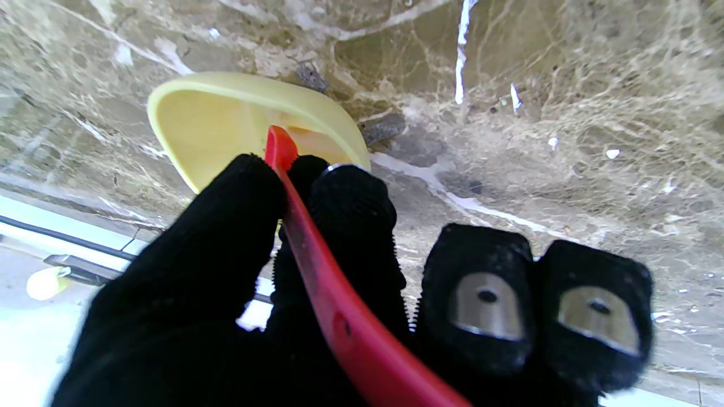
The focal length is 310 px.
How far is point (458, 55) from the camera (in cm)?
11.3
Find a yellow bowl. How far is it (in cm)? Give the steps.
Pixel: (215, 109)
Edge pixels: (158, 138), (346, 112)
Apparent span = √((346 − 158)² + (138 − 112)²) = 190 px
Physical span ≈ 7.8 cm
Depth = focal length × physical span ÷ apparent span = 310 × 7.8 ÷ 190 = 12.7 cm
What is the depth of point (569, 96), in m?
0.11
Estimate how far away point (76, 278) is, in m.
0.34
